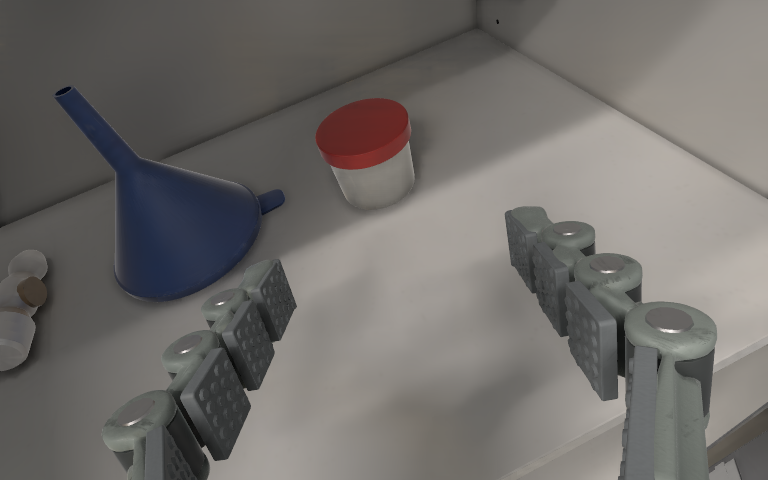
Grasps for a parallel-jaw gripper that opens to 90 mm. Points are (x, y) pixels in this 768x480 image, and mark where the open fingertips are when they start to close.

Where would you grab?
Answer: [[314, 179], [429, 143]]

